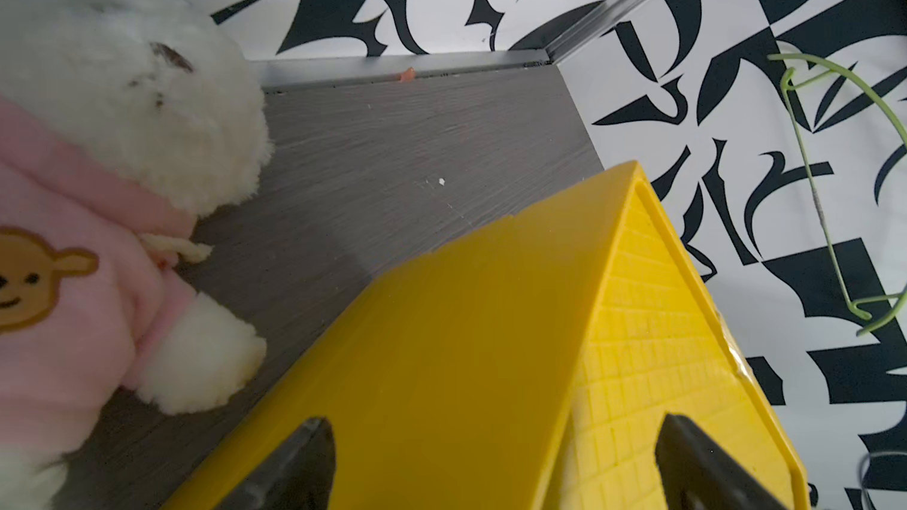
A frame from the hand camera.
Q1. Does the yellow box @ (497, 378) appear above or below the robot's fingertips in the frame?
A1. above

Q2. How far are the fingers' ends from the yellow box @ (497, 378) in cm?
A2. 2.3 cm

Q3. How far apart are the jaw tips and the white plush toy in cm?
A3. 17.4 cm

